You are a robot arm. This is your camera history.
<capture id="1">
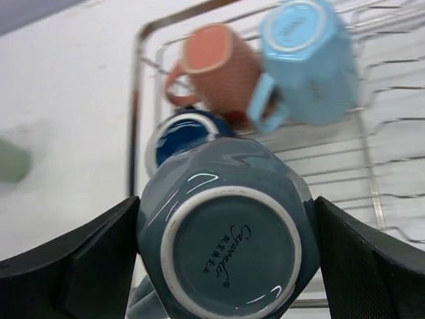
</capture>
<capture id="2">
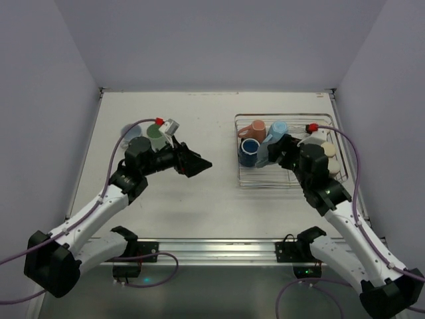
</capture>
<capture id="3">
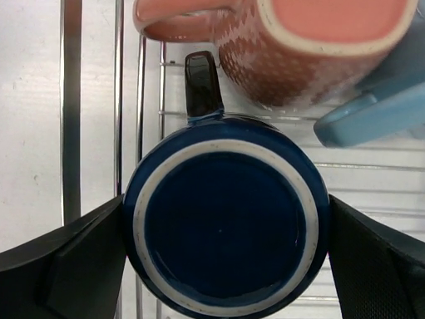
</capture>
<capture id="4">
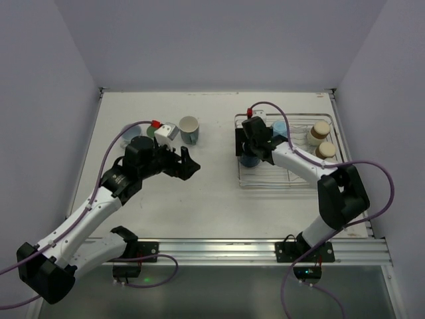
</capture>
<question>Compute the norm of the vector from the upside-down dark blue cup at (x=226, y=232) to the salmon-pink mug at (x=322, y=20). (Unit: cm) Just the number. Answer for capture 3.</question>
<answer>7.8</answer>
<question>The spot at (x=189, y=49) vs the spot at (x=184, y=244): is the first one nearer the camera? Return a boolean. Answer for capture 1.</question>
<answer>false</answer>
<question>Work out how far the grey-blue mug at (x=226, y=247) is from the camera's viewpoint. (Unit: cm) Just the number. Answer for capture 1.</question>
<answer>10.6</answer>
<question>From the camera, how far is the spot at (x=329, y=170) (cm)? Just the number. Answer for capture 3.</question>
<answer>23.0</answer>
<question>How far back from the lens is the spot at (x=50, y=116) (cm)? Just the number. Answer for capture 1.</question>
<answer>55.4</answer>
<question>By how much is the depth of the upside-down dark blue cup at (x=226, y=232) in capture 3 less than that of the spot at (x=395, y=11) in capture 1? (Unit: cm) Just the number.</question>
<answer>23.6</answer>
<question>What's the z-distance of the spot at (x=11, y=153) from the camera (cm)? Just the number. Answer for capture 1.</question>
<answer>51.0</answer>
